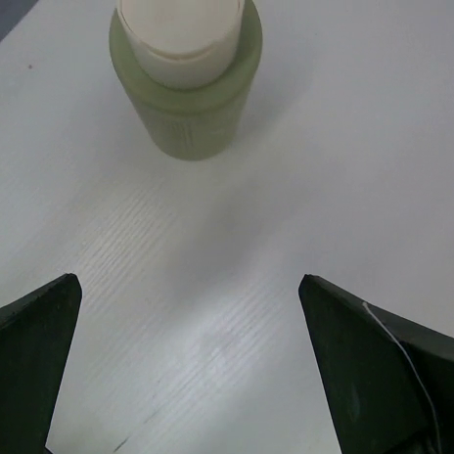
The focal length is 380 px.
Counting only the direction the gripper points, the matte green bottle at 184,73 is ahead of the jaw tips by 6cm.
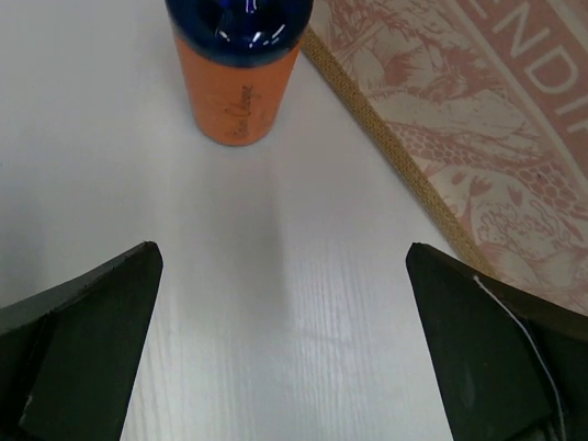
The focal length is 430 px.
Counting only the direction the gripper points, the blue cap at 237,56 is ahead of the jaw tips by 6cm.
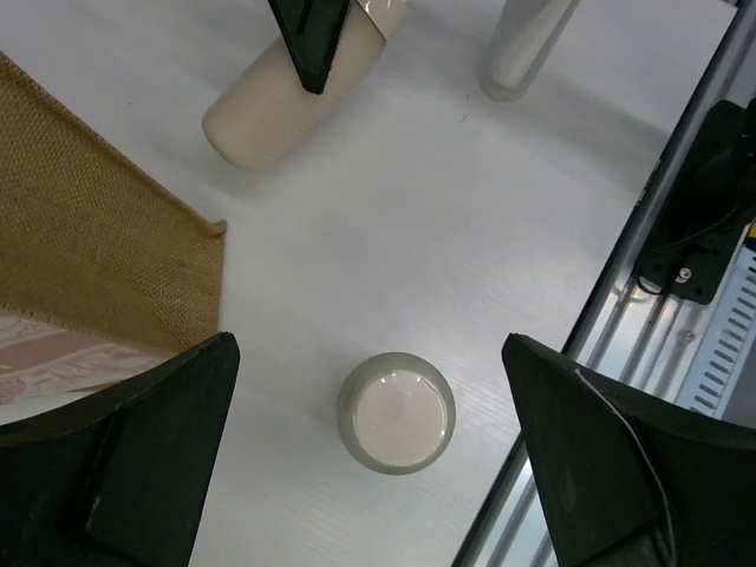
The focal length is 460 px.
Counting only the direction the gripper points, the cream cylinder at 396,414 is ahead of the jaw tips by 2cm.
